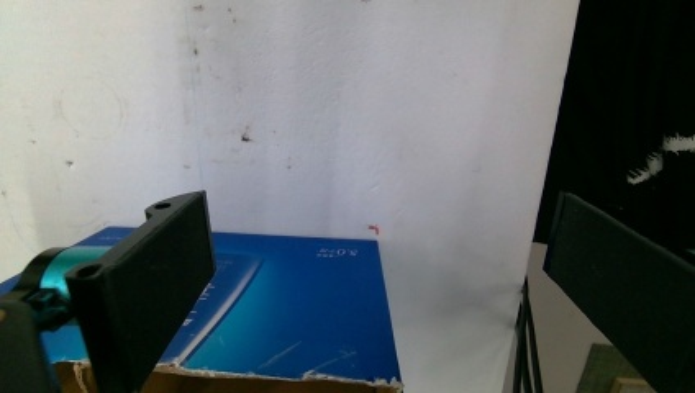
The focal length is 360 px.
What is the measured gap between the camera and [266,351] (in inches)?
7.04

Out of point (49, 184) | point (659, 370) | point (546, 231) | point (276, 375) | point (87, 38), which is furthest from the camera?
point (546, 231)

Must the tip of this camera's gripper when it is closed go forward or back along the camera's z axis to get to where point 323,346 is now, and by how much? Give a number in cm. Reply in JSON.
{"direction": "forward", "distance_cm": 7.1}

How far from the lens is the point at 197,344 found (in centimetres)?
18.1

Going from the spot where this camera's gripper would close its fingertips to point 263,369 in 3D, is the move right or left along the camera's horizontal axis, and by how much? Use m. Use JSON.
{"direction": "left", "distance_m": 0.050}

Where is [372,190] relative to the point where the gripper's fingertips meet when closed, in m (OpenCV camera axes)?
(0.012, -0.013, 0.193)

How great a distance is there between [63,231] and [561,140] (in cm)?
49.7

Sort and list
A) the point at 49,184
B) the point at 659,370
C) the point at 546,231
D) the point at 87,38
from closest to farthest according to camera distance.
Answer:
the point at 659,370 → the point at 87,38 → the point at 49,184 → the point at 546,231

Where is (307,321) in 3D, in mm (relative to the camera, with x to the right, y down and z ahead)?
(-23, 72, 203)

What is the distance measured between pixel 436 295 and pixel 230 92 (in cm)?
25.6

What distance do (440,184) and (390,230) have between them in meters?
0.059

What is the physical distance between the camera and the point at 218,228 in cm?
31.4

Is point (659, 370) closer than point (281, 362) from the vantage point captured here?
Yes

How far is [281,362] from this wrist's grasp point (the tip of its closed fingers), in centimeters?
10.3

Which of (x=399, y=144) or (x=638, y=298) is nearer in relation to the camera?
(x=638, y=298)

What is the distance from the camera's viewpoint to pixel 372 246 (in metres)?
0.307

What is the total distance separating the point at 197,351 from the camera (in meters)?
0.176

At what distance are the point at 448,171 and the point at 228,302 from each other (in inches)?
7.86

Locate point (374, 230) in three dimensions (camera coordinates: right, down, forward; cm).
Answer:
(2.4, 3.0, 31.6)

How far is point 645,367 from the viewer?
2.81 inches

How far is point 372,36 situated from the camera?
0.272 m

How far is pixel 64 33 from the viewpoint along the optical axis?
26.9 centimetres

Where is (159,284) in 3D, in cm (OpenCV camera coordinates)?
(-3.9, 1.8, 7.4)

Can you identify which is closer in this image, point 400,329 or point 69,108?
point 69,108

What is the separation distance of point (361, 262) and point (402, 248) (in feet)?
0.196

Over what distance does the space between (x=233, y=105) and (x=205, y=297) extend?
0.492ft

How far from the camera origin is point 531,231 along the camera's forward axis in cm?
32.1
